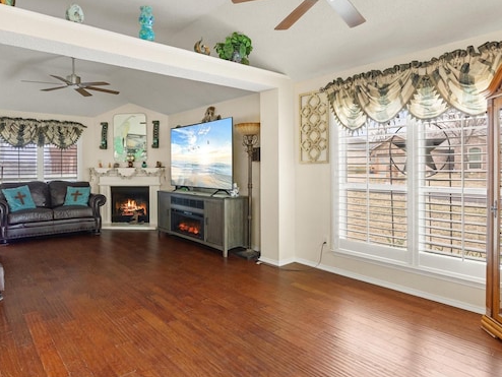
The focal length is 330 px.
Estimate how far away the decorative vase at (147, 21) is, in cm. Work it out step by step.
Edge pixels: (146, 5), (146, 40)
Actual size ≈ 33.4 cm
Apparent size = 40 − 5 = 35 px
Depth = focal length × actual size / apparent size = 330 × 33.4 / 35 = 314.9 cm
